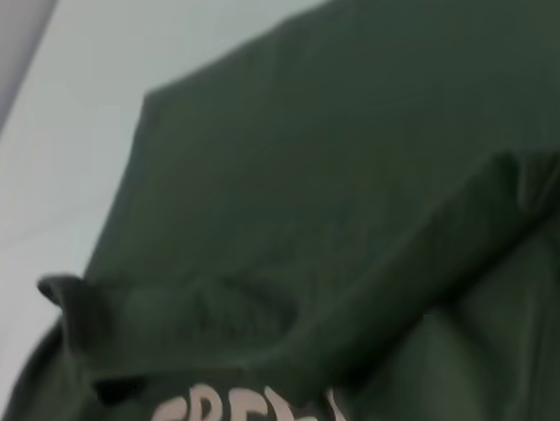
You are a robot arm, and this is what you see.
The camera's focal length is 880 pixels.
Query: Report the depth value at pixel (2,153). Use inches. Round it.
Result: 42 inches.
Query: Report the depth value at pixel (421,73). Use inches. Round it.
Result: 20 inches.
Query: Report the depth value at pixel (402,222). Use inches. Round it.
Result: 18 inches.
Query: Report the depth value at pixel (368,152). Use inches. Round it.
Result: 20 inches.
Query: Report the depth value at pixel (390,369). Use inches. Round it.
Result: 16 inches.
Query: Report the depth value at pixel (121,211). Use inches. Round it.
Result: 28 inches.
